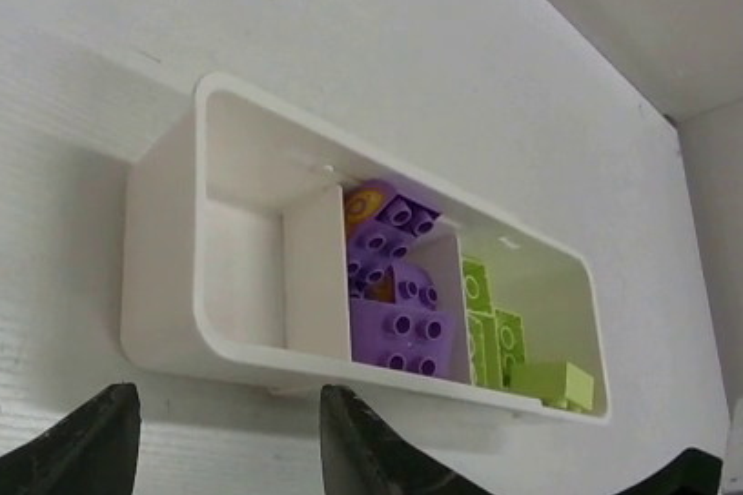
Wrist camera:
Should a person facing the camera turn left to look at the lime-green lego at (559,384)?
yes

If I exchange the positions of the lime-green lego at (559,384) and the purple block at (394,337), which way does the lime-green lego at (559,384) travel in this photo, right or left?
left

